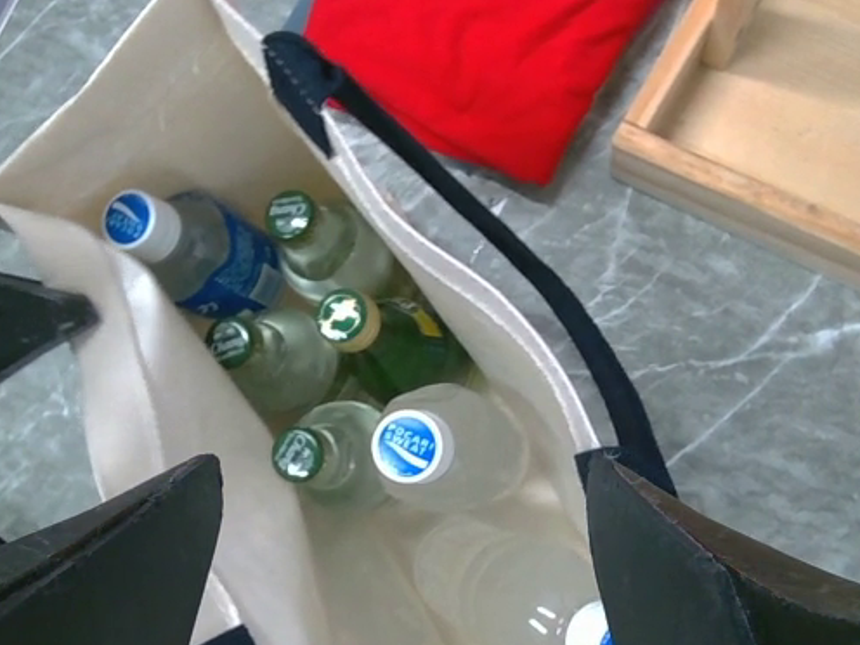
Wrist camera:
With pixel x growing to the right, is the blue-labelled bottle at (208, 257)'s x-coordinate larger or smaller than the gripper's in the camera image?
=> smaller
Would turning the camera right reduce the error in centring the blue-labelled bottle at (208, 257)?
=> no
